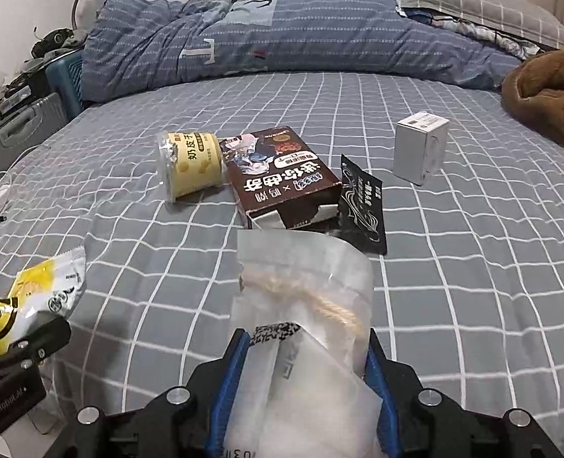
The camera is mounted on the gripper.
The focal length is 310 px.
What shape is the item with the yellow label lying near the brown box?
A cylinder
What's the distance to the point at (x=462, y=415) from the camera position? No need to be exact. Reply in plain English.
The camera is separated from the point at (x=462, y=415) by 57 millimeters.
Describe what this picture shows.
A gripper holds a translucent bag above a grey checked bed cover, with several small packaged items lying on the bed and bedding behind them.
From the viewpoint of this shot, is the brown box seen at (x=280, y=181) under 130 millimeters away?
no
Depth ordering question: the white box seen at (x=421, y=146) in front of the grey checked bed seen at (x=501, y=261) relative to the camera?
no
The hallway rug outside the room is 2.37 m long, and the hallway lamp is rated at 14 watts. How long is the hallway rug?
The hallway rug is 2.37 m long.
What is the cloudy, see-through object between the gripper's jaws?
A translucent plastic bag
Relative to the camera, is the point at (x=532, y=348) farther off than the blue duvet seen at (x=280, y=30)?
no
